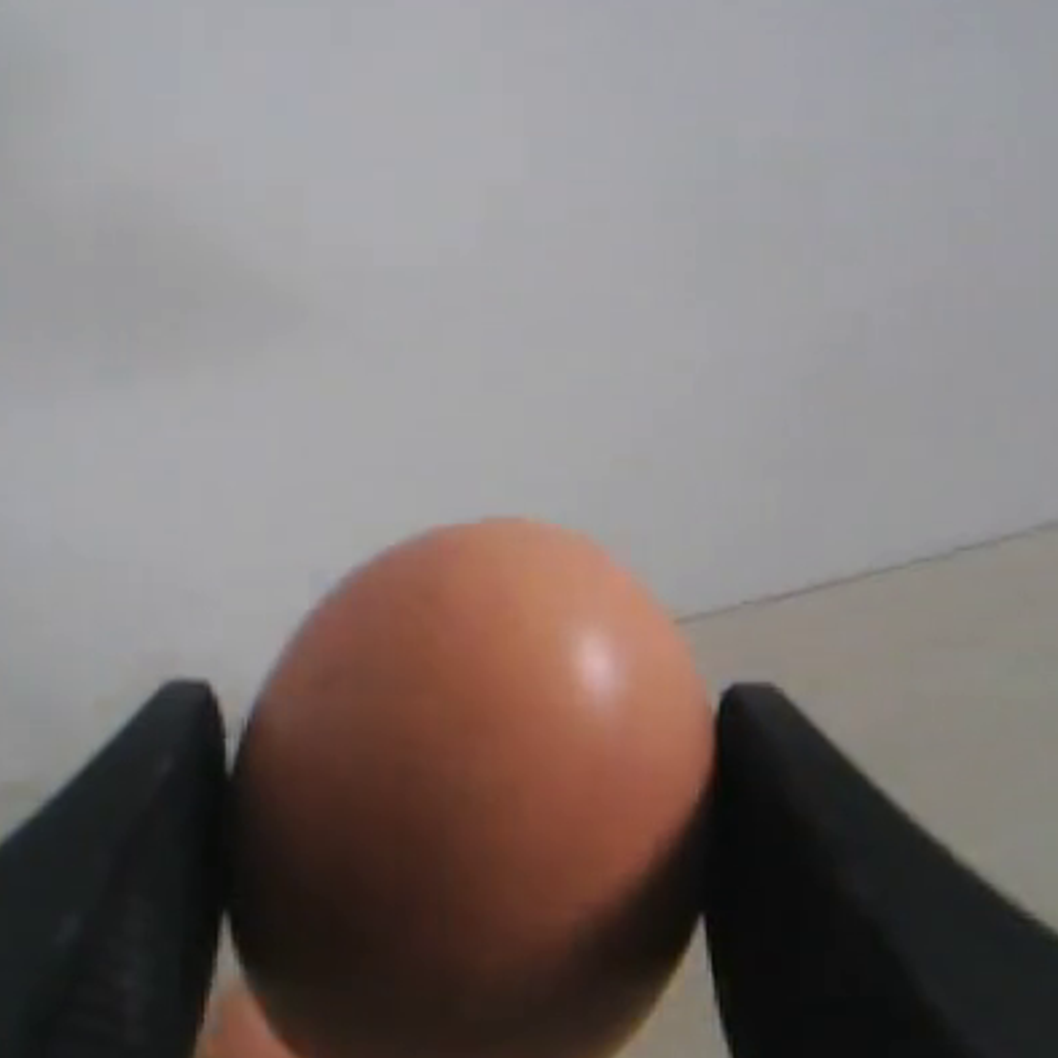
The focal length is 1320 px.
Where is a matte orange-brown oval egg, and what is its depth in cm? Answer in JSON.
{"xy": [476, 750], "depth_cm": 10.1}
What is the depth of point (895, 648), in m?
0.456
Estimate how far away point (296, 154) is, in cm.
40.7
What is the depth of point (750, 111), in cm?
40.1
